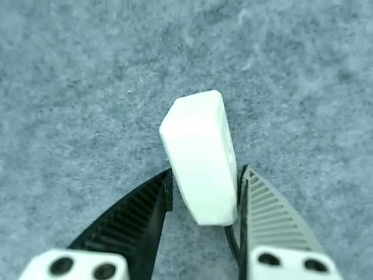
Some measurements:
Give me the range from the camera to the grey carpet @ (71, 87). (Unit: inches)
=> 4.5 in, roughly.
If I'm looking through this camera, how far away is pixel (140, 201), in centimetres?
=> About 10.4 cm.
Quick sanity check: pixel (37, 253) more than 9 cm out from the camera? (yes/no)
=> yes
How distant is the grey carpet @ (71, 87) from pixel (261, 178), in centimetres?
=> It comes to 9.2 cm.
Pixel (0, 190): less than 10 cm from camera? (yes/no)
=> no
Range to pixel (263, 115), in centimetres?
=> The camera is 11.8 cm from pixel (263, 115).
